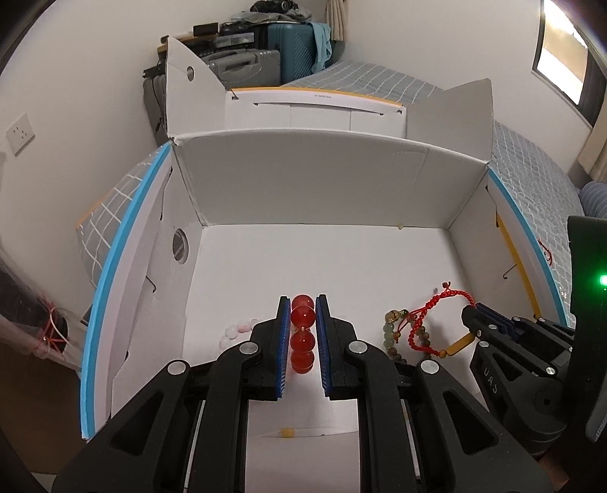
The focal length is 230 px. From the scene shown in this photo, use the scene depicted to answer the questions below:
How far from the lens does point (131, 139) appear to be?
577mm

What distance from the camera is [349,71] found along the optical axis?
2.693 feet

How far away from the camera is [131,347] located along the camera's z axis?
11.2 centimetres

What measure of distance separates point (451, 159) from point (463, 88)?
14.9cm

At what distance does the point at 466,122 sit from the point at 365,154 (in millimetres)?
184

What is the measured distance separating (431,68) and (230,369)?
133.4cm

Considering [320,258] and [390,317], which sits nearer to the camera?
[390,317]

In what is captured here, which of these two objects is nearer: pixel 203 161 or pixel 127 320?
pixel 127 320

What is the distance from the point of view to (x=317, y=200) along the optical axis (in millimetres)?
244

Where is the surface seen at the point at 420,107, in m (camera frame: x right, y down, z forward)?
(0.215, -0.259, 0.327)

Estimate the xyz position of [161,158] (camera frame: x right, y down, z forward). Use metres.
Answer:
(-0.114, -0.073, 0.154)

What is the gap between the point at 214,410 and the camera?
0.047m

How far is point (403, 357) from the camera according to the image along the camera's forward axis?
0.189 m

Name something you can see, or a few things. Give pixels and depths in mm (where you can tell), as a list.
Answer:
- open white cardboard box (330, 182): 223 mm
- red bead bracelet (302, 334)
- red braided cord bracelet (429, 315)

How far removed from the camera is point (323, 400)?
168 millimetres

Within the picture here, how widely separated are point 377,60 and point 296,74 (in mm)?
510

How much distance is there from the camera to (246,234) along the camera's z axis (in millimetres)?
261

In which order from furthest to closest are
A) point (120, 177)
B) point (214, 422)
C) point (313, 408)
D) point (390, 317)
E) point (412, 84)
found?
1. point (412, 84)
2. point (120, 177)
3. point (390, 317)
4. point (313, 408)
5. point (214, 422)
